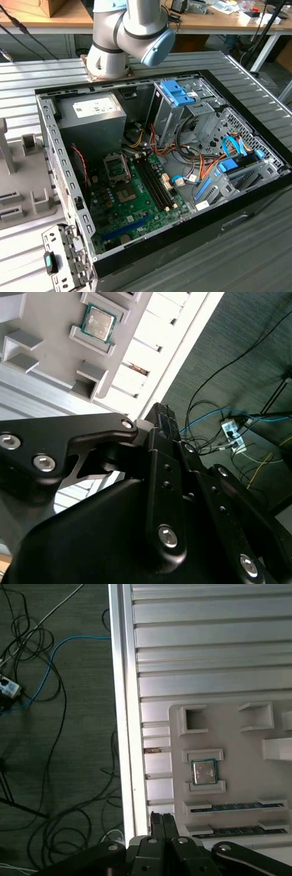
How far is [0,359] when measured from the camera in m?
0.36

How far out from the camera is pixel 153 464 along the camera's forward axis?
0.302 ft

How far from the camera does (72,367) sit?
1.148ft

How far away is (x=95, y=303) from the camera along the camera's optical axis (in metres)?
0.29

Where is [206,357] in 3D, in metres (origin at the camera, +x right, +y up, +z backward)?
(0.301, 0.394, -1.177)

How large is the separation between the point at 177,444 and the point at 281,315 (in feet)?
4.02

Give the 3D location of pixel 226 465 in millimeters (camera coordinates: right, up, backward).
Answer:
(516, -177, -1538)

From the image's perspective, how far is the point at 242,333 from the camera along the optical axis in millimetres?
1104

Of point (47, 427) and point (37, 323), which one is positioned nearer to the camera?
point (47, 427)

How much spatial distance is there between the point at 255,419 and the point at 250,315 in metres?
0.49

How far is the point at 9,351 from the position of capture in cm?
31.1

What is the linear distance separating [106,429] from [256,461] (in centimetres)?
157.8

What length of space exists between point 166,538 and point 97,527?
1.9 cm

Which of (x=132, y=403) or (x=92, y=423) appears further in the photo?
(x=132, y=403)

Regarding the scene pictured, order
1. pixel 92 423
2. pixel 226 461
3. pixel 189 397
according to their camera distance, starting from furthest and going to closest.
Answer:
pixel 226 461
pixel 189 397
pixel 92 423

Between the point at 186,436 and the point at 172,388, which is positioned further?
the point at 186,436

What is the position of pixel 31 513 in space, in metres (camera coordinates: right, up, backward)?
(-0.032, -0.021, -0.068)

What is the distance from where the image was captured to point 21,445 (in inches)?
2.90

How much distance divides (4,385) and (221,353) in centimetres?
103.1

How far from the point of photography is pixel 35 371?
0.36 meters

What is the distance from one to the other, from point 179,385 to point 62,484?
1.22 meters

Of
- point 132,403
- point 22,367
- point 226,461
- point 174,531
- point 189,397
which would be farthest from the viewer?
point 226,461

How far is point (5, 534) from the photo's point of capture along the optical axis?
67mm
